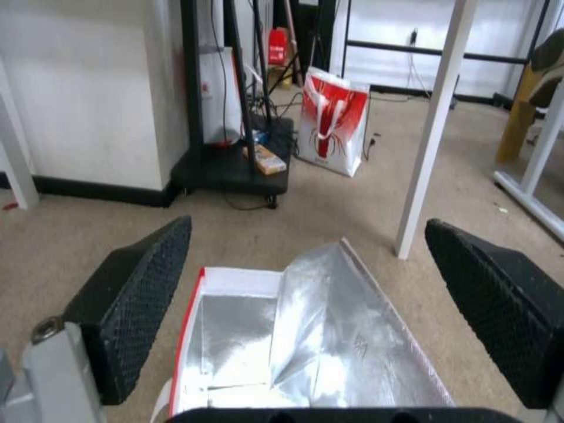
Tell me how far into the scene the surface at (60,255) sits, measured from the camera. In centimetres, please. About 75.8 cm.
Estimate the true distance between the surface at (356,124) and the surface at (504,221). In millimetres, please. About 620 mm.
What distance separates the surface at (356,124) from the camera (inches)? About 46.0 in.
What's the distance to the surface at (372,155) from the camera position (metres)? About 1.470 m.
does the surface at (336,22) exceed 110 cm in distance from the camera Yes.
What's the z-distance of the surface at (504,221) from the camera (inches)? About 41.7 in.
